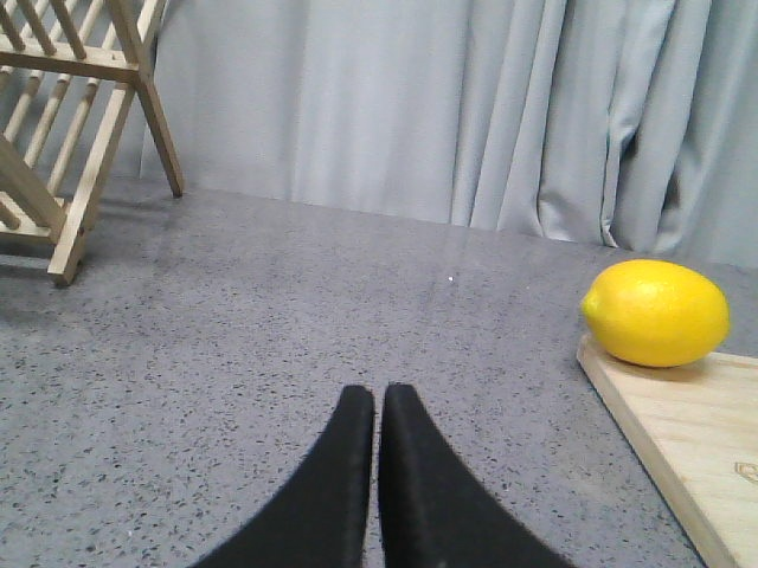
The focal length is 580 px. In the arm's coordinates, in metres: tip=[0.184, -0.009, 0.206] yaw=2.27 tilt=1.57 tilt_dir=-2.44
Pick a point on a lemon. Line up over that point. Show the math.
Lemon: at (654, 312)
Spot straight below the gripper: below the image
Error right in the image ≈ 0.166 m
Error up in the image ≈ 0.202 m
Image right, in the arm's axes = (cos(yaw), sin(yaw)) = (cos(2.27), sin(2.27)) = (-0.644, 0.765)
Image up, in the arm's axes = (-sin(yaw), cos(yaw)) = (-0.765, -0.644)
Move = error right * image right + error up * image up = 0.166 * (-0.644, 0.765) + 0.202 * (-0.765, -0.644) = (-0.261, -0.003) m
New position = tip + move = (0.184, -0.009) + (-0.261, -0.003) = (-0.077, -0.012) m
Length of the move = sqrt((-0.261)^2 + (-0.003)^2) = 0.261 m
Already lined up (within 0.02 m)? 0.261 >= 0.02, so no
